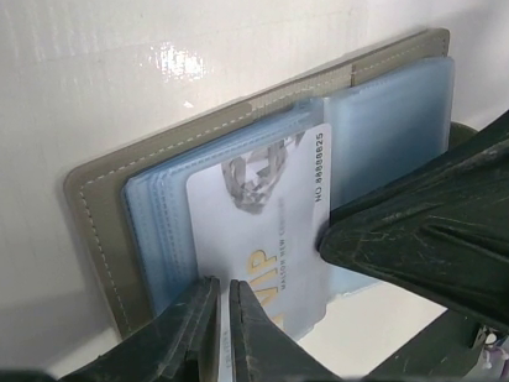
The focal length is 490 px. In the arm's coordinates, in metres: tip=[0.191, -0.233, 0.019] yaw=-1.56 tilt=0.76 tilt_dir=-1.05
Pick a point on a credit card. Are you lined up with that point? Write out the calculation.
Credit card: at (256, 240)
Where the gripper would land if lowered straight down: (194, 263)
Error right in the picture ≈ 0.017 m
Error up in the picture ≈ 0.008 m
Picture right, in the arm's axes = (cos(yaw), sin(yaw)) = (cos(-1.56), sin(-1.56)) = (0.011, -1.000)
Picture up, in the arm's axes = (-sin(yaw), cos(yaw)) = (1.000, 0.011)
Move = error right × picture right + error up × picture up = 0.017 × (0.011, -1.000) + 0.008 × (1.000, 0.011) = (0.008, -0.017) m
New position = tip + move = (0.191, -0.233) + (0.008, -0.017) = (0.199, -0.250) m
Distance to move = √(0.008² + (-0.017)²) = 0.019 m
Lined up (within 0.02 m)? 0.019 < 0.02, so yes
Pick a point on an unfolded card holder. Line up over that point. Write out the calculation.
Unfolded card holder: at (94, 228)
Where the gripper would land if lowered straight down: (194, 263)
Error right in the picture ≈ -0.032 m
Error up in the picture ≈ 0.026 m
Picture right, in the arm's axes = (cos(yaw), sin(yaw)) = (cos(-1.56), sin(-1.56)) = (0.011, -1.000)
Picture up, in the arm's axes = (-sin(yaw), cos(yaw)) = (1.000, 0.011)
Move = error right × picture right + error up × picture up = -0.032 × (0.011, -1.000) + 0.026 × (1.000, 0.011) = (0.026, 0.032) m
New position = tip + move = (0.191, -0.233) + (0.026, 0.032) = (0.217, -0.201) m
Distance to move = √(0.026² + 0.032²) = 0.041 m
Lined up before moving (within 0.02 m)? 0.041 ≥ 0.02, so no
